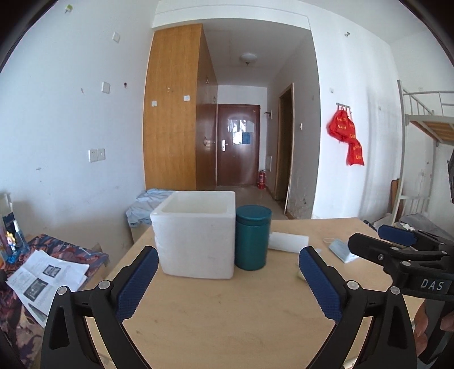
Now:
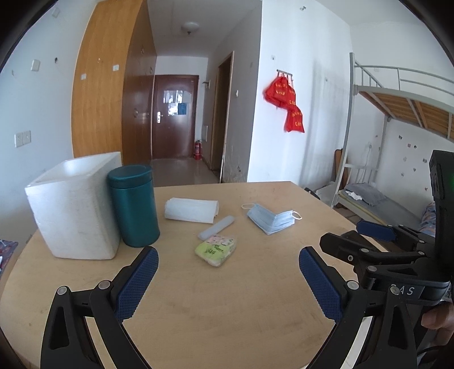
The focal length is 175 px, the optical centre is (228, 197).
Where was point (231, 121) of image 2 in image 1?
[297, 153]
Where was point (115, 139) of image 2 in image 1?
[189, 166]
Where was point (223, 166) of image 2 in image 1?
[289, 197]
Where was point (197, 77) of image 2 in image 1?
[259, 107]
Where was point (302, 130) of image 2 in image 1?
[362, 163]
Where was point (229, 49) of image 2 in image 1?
[289, 80]
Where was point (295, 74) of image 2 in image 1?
[353, 105]
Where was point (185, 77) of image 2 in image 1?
[247, 107]
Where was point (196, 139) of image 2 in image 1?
[260, 169]
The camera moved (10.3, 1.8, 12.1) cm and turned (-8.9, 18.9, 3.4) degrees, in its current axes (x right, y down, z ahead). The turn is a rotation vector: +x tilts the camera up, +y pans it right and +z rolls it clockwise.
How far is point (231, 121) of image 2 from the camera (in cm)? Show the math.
Match in image 1: (297, 153)
Lens distortion: too large to triangulate
Depth ≈ 211.0 cm
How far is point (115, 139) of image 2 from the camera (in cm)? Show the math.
Match in image 1: (189, 166)
Lens distortion: too large to triangulate
Depth ≈ 132.5 cm
